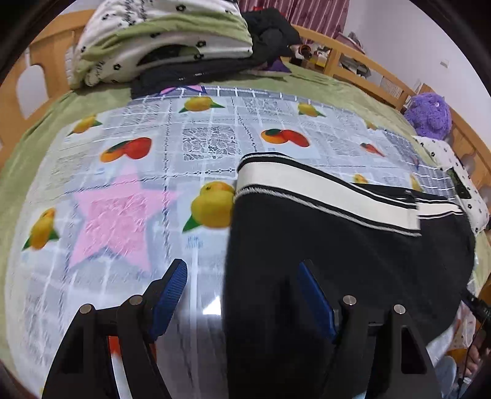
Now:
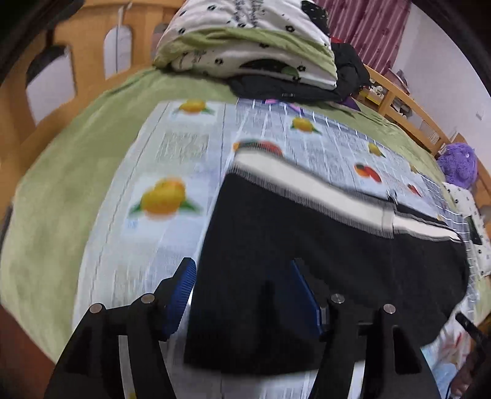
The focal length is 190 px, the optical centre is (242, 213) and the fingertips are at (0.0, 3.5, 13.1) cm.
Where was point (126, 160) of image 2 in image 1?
[27, 198]
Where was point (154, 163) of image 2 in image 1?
[43, 195]
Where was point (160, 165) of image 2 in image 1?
[46, 196]
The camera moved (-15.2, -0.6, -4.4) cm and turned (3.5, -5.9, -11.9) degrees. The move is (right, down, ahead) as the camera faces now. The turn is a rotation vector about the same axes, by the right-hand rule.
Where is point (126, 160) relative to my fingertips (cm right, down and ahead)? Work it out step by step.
Same point in image 1: (27, 198)
Lens distortion: too large to triangulate
Estimated depth ≈ 23.0 cm
Right of the camera ≈ -16.8 cm
Down from the camera ≈ -7.7 cm
From the fingertips = (right, down, depth) - fingertips = (-16.8, -7.7, 23.0) - (0.0, 3.5, 13.1) = (-16.8, -11.2, 9.9) cm
Between the fingers? no
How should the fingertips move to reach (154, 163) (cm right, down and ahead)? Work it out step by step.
Same point in image 1: (43, 195)
Lens distortion: too large to triangulate
Estimated depth ≈ 23.7 cm
Right of the camera ≈ -12.2 cm
Down from the camera ≈ -6.9 cm
From the fingertips = (right, down, depth) - fingertips = (-12.2, -6.9, 23.7) - (0.0, 3.5, 13.1) = (-12.2, -10.4, 10.6) cm
Between the fingers? no
